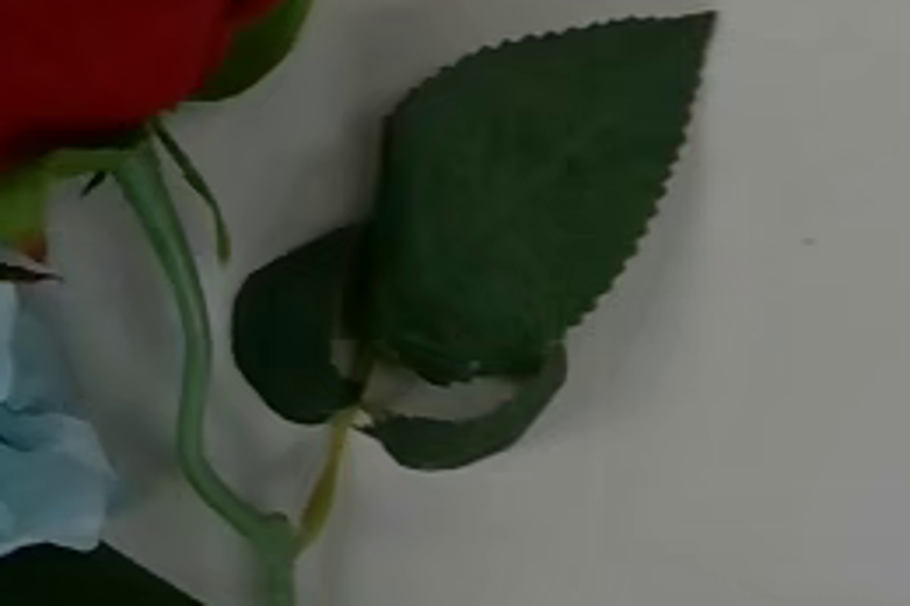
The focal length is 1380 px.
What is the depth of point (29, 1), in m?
0.176
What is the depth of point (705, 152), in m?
0.222
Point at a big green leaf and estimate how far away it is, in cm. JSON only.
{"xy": [285, 331], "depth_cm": 23.9}
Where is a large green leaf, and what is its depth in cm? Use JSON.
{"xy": [502, 204], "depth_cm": 21.6}
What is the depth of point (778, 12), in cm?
21.4
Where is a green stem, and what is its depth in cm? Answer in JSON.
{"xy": [274, 548], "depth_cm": 25.3}
